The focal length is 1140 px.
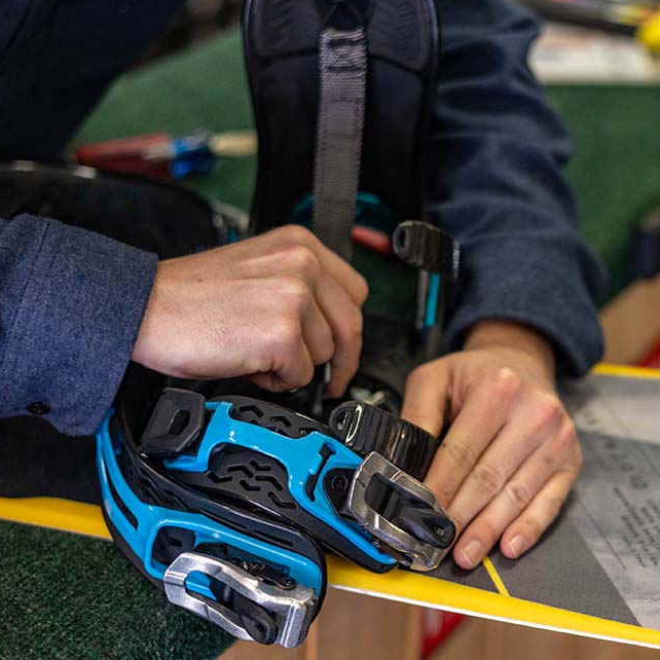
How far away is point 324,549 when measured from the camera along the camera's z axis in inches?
21.5

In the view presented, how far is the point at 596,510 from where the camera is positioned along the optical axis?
62 centimetres

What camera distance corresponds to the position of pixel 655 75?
122cm

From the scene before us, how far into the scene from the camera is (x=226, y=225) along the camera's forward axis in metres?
0.75

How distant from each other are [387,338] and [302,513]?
0.75 feet

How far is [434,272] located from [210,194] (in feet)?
1.11

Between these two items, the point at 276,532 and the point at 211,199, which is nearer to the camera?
the point at 276,532

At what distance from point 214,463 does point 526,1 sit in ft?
3.27

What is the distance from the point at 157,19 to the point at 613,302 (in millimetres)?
444

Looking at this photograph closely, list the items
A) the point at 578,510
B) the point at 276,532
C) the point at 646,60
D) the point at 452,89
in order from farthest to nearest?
the point at 646,60
the point at 452,89
the point at 578,510
the point at 276,532

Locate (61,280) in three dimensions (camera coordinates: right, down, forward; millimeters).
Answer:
(-128, -24, 546)

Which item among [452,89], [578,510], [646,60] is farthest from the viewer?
[646,60]

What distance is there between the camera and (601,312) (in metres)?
0.94

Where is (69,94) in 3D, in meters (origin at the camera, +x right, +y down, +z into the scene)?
(-0.19, -0.17, 0.84)

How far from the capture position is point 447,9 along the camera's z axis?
0.84 meters

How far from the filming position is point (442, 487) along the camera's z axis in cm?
59

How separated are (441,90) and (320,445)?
388mm

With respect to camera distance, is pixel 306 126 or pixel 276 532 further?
pixel 306 126

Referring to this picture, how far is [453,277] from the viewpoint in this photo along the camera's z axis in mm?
694

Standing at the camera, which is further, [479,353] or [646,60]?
[646,60]

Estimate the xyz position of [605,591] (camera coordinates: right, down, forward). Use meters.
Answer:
(0.13, 0.13, 0.55)

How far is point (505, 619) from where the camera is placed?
21.1 inches

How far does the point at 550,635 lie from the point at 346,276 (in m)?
0.45
